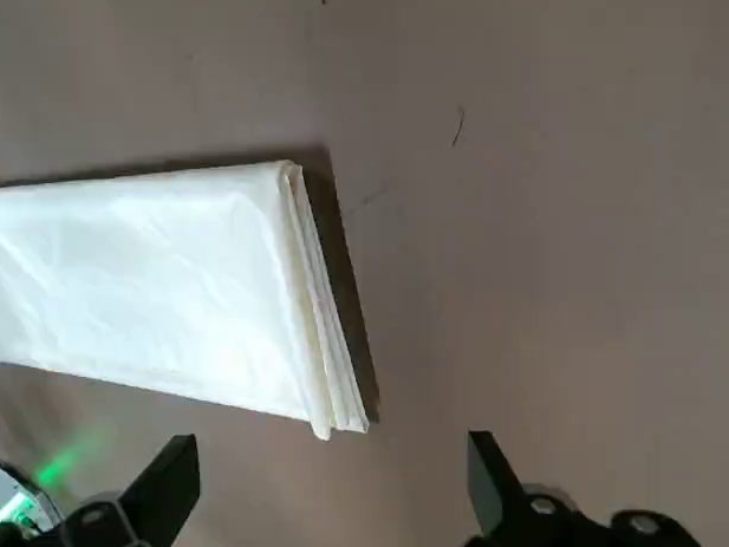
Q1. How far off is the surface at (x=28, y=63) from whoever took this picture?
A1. About 354 mm

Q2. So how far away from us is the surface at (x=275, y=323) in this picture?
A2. About 355 mm

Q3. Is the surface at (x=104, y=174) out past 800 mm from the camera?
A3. No

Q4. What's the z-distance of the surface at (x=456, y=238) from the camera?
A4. About 274 mm

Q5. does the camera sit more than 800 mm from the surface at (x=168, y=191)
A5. No

